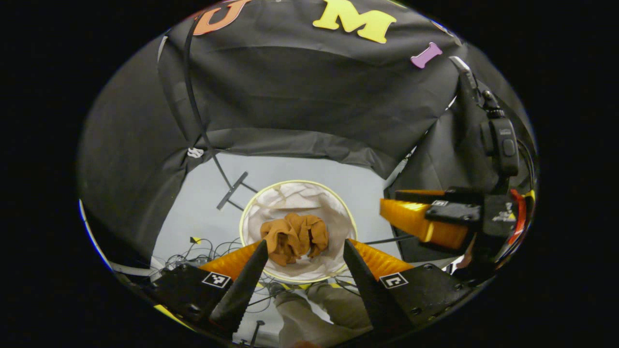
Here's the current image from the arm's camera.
What is the distance between the camera and the black garment-rack pole at 193,106 (mm)? Tell me briefly. Answer: The camera is separated from the black garment-rack pole at 193,106 by 321 mm.
What's the distance to the grey floor at 309,169 from the camera position (mm)? Tell me briefly. Answer: The grey floor at 309,169 is at a depth of 1179 mm.
How far apart are pixel 185,194 and the laundry hamper at 338,212 in real space, point to point (mm)? Tell me briefly. Answer: Going straight from pixel 185,194 to the laundry hamper at 338,212 covers 1078 mm.
Compute the depth of the laundry hamper at 338,212 in camera coordinates. Measure in mm. Tell me briefly. Answer: The laundry hamper at 338,212 appears at a camera distance of 553 mm.
